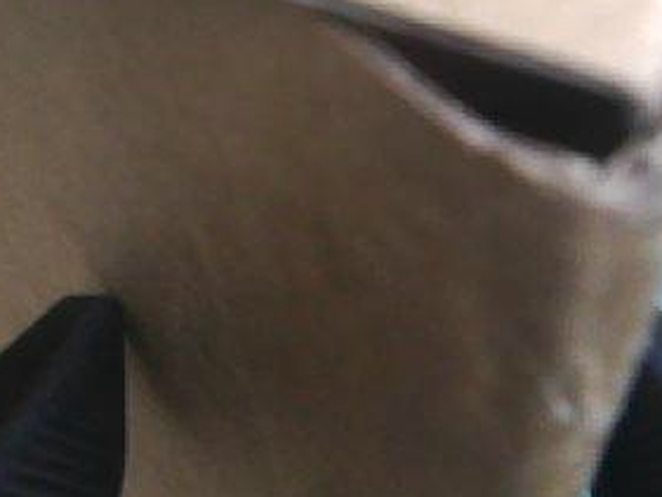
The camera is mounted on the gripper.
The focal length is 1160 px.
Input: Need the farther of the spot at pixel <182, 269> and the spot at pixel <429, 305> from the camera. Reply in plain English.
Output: Between the spot at pixel <182, 269> and the spot at pixel <429, 305>, the more distant from the lens is the spot at pixel <182, 269>.
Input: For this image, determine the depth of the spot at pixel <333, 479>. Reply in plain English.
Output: From the lens, the spot at pixel <333, 479> is about 0.116 m away.
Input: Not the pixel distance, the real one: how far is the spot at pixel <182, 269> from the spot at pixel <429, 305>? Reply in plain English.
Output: Measured in 3D, the distance from the spot at pixel <182, 269> to the spot at pixel <429, 305> is 0.032 m.
